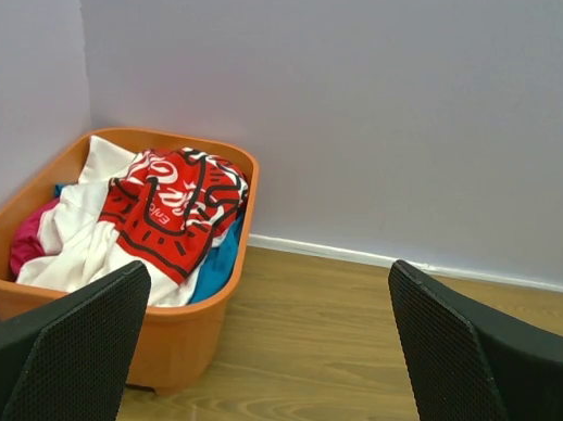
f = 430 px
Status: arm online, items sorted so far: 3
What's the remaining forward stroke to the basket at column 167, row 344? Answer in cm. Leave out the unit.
9.6
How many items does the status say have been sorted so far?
3 items
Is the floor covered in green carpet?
No, it looks like brown wood.
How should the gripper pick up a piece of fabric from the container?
Pinch a loose fold near the top and lift slowly so the other pieces stay behind.
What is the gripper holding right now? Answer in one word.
Nothing
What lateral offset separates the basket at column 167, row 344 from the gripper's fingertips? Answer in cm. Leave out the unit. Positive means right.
-11.2
